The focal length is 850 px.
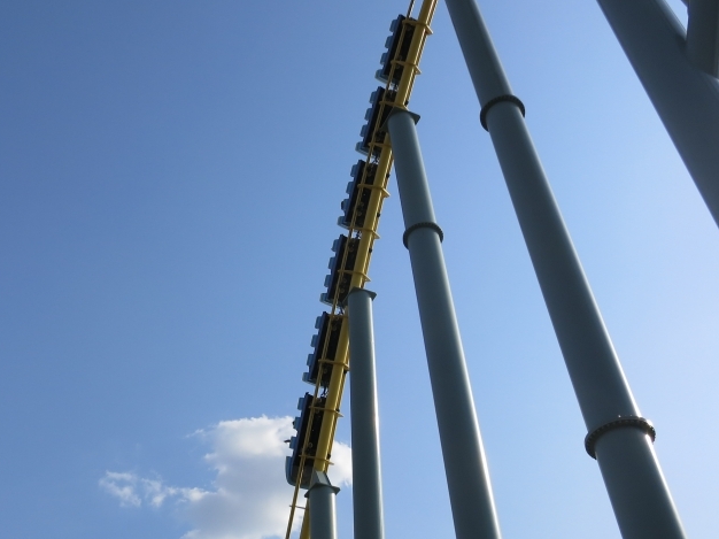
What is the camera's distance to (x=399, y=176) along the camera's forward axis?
12709mm

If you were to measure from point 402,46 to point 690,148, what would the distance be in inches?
466

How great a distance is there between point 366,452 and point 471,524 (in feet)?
15.2

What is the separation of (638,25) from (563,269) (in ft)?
7.39

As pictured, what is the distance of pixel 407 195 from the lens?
1232 cm

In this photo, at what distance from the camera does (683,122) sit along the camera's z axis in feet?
15.3

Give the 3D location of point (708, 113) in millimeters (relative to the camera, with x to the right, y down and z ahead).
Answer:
(1783, -799, 4578)

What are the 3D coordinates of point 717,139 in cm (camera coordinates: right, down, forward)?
(177, -64, 444)

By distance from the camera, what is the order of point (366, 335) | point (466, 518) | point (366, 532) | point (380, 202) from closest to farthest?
point (466, 518)
point (366, 532)
point (366, 335)
point (380, 202)

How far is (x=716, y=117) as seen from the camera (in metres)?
4.52

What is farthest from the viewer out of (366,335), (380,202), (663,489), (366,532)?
(380,202)

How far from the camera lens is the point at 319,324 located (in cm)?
1695

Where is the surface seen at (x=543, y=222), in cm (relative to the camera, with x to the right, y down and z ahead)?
(158, -40, 754)

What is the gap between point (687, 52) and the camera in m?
5.02

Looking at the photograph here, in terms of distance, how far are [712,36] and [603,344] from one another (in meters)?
2.44

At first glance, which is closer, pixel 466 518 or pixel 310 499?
pixel 466 518

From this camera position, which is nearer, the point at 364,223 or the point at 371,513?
the point at 371,513

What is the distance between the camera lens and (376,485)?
12.3 metres

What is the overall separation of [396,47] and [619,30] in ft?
34.6

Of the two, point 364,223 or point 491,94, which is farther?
point 364,223

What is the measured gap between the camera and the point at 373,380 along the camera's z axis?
44.3 ft

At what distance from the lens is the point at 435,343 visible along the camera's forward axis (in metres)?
10.1

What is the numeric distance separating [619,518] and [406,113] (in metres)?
9.34
